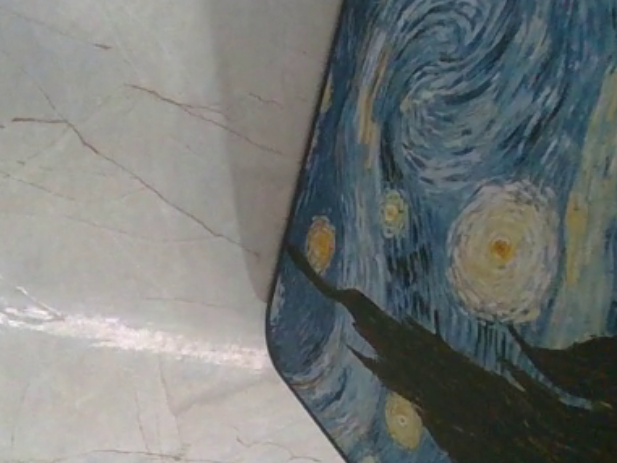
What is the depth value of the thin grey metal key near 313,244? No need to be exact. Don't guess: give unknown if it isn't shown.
unknown
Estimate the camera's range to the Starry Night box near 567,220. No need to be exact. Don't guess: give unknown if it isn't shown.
4 in
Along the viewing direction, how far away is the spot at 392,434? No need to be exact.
5 in
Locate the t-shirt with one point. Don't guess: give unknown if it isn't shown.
unknown
